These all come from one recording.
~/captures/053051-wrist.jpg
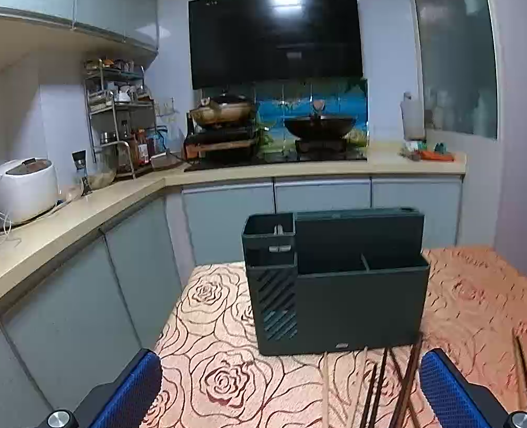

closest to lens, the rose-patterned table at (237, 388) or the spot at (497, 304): The rose-patterned table at (237, 388).
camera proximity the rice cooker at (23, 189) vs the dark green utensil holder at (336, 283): The dark green utensil holder.
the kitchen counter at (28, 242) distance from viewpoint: 65.7 cm.
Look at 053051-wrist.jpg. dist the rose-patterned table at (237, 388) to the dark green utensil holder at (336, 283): 16.6 cm.
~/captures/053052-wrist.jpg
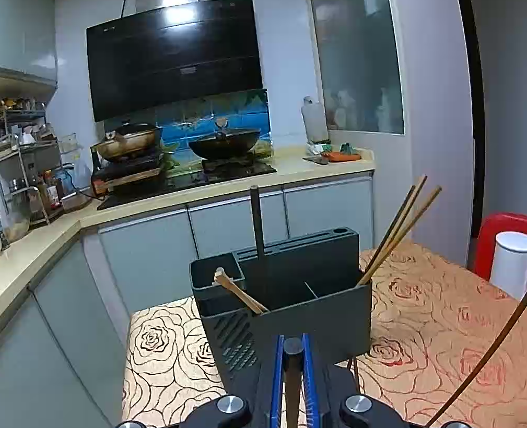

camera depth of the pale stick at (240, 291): 31.7 cm.
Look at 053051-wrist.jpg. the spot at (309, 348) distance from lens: 37.0 cm.
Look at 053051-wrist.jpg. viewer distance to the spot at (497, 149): 83.2 cm.
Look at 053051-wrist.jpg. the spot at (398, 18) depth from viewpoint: 142.6 cm.
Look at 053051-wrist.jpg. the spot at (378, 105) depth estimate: 159.3 cm.
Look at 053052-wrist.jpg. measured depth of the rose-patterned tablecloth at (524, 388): 26.0 cm.
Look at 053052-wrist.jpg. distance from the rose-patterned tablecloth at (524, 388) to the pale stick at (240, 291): 38.1 cm.
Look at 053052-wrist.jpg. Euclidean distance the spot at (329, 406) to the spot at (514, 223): 105.6 cm.
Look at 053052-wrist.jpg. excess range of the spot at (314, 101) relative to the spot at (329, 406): 162.5 cm.
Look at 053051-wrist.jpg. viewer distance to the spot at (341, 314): 35.0 cm.
